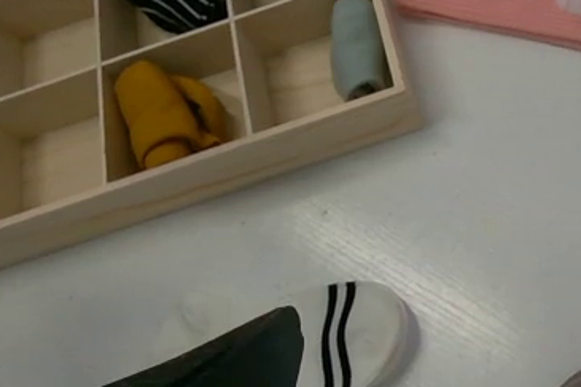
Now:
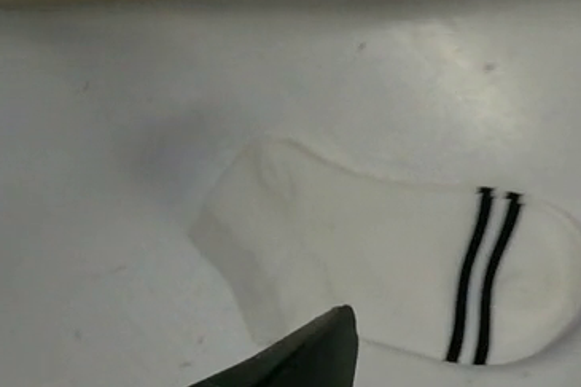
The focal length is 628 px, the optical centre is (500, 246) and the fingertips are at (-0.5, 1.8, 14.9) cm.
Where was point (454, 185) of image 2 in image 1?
[312, 288]
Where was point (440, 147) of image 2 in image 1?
[300, 268]
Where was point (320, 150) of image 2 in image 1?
[222, 293]
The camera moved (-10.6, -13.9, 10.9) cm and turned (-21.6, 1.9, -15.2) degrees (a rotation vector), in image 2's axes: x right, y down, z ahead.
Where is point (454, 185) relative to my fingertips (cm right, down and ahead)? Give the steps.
In image 1: (312, 288)
Lens distortion: small
Without the rotation = (312, 288) rotated by (21.6, -1.9, 15.2) degrees = (305, -13)
Shift in y = -13 - 185 = -198 px
Pixels from centre = -13 - 246 = -259 px
Depth = (focal length · move down - pixels from centre · move ahead) / shift = (628 · (-13.9) - (-259) · 10.9) / (-198) = (-8729.2 - (-2823.1)) / (-198) = -5906.1 / (-198) = 29.8 cm
Right of the camera = (x - centre x) · depth / focal length = (454 - 500) · 29.8 / 628 = -2.2 cm
Down from the camera = (y - centre y) · depth / focal length = (185 - 246) · 29.8 / 628 = -2.9 cm
From the fingertips = (right, down, depth) - fingertips = (-2.2, -2.9, 29.8) - (-0.5, 1.8, 14.9) = (-1.7, -4.7, 14.9) cm
If I closed now, would that point be between the fingertips? no
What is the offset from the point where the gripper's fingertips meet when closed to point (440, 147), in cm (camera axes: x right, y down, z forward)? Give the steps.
In image 1: (300, 268)
Lens distortion: small
Without the rotation = (300, 268) rotated by (21.6, -1.9, 15.2) degrees = (295, -39)
Shift in y = -39 - 147 = -186 px
Pixels from centre = -39 - 246 = -285 px
Depth = (focal length · move down - pixels from centre · move ahead) / shift = (628 · (-13.9) - (-285) · 10.9) / (-186) = (-8729.2 - (-3106.5)) / (-186) = -5622.7 / (-186) = 30.2 cm
Right of the camera = (x - centre x) · depth / focal length = (440 - 500) · 30.2 / 628 = -2.9 cm
Down from the camera = (y - centre y) · depth / focal length = (147 - 246) · 30.2 / 628 = -4.8 cm
From the fingertips = (right, down, depth) - fingertips = (-2.9, -4.8, 30.2) - (-0.5, 1.8, 14.9) = (-2.4, -6.6, 15.3) cm
If I closed now, would that point be between the fingertips? no
